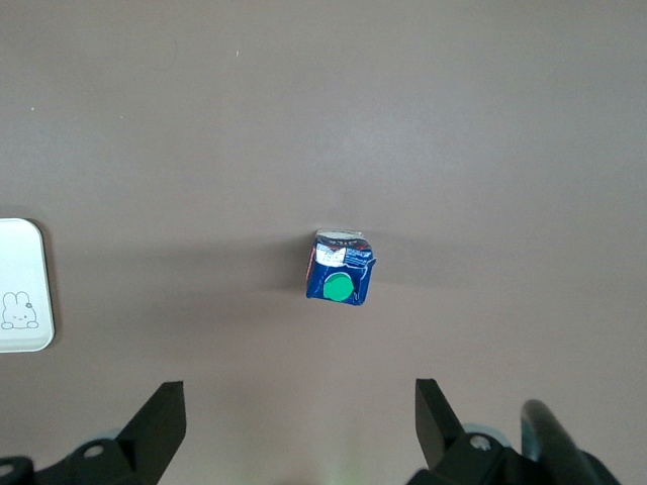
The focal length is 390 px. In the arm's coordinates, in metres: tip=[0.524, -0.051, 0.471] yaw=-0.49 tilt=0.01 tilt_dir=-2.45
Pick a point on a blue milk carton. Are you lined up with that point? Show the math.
Blue milk carton: pixel (342, 260)
Spot straight below the gripper: (315, 263)
Error right in the image ≈ 0.031 m
Error up in the image ≈ 0.003 m
Image right, in the arm's axes = (cos(yaw), sin(yaw)) = (cos(-0.49), sin(-0.49)) = (0.882, -0.471)
Image up, in the arm's axes = (-sin(yaw), cos(yaw)) = (0.471, 0.882)
Move = error right · image right + error up · image up = 0.031 · (0.882, -0.471) + 0.003 · (0.471, 0.882) = (0.029, -0.012) m
Goal = tip + move = (0.524, -0.051) + (0.029, -0.012) = (0.553, -0.063) m
Length of the move = √(0.029² + (-0.012)²) = 0.031 m
Lined up (within 0.02 m)? 0.031 ≥ 0.02, so no
